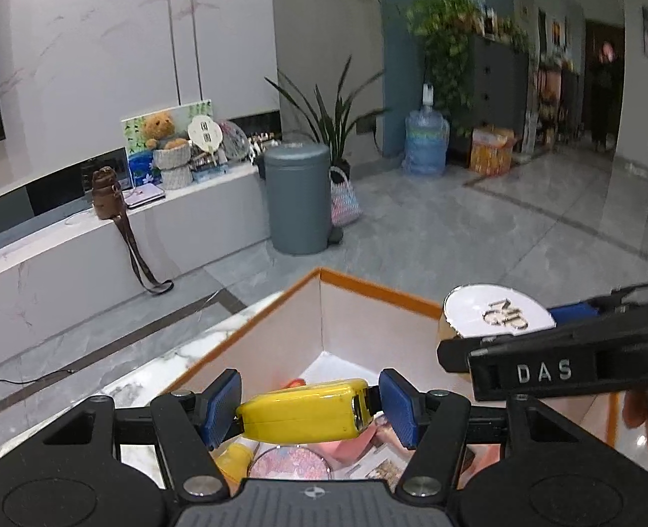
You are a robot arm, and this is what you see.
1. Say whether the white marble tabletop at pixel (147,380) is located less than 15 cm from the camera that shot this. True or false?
False.
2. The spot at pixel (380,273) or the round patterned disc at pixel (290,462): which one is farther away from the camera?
Probably the spot at pixel (380,273).
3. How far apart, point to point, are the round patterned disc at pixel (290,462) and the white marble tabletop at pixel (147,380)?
Just about 19.9 cm.
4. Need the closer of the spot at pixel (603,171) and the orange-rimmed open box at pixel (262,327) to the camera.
The orange-rimmed open box at pixel (262,327) is closest.
